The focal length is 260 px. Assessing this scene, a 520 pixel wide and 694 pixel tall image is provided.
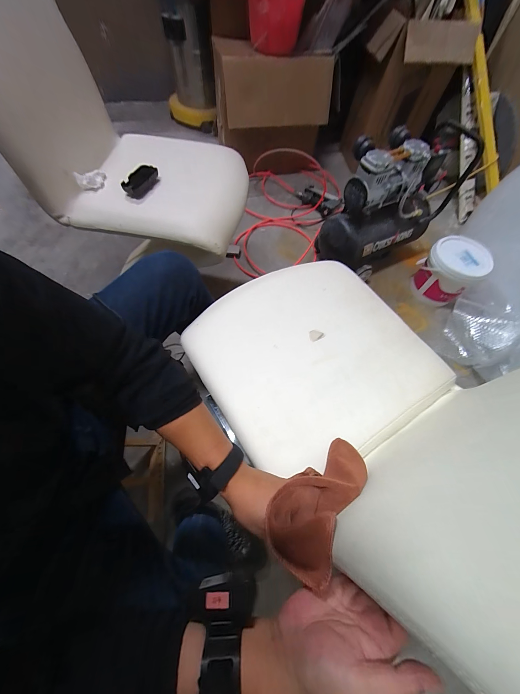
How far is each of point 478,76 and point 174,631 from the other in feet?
6.46

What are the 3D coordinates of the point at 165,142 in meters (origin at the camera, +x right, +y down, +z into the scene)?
(-0.286, -0.622, 0.789)

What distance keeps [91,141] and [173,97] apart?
971 mm

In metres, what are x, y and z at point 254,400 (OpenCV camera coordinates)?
(-0.009, 0.096, 0.463)

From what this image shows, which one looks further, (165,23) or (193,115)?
(193,115)

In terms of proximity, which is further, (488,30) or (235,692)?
(488,30)

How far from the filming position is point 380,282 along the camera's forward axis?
1160 millimetres

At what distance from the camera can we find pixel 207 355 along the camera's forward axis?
50.4 centimetres

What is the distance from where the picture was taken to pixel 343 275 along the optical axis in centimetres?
61.4

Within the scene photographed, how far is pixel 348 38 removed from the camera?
1.05 metres

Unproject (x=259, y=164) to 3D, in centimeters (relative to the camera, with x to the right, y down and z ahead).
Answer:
(-0.3, -91.8, 130.3)

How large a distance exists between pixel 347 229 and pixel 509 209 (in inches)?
23.73

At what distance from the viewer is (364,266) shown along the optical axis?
1.05 meters

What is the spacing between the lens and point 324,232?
1.04 metres

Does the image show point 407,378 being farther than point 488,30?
No

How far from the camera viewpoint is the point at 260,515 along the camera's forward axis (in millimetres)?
324

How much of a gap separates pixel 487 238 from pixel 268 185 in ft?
3.36

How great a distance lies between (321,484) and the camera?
0.33 m

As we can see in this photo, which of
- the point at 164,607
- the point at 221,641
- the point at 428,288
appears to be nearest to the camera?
the point at 221,641

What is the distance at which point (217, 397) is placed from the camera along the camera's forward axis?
0.47 m

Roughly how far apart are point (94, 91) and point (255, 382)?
3.137 feet

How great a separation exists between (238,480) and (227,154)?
35.58 inches

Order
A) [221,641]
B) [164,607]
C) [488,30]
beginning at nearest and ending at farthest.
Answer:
[221,641] < [164,607] < [488,30]
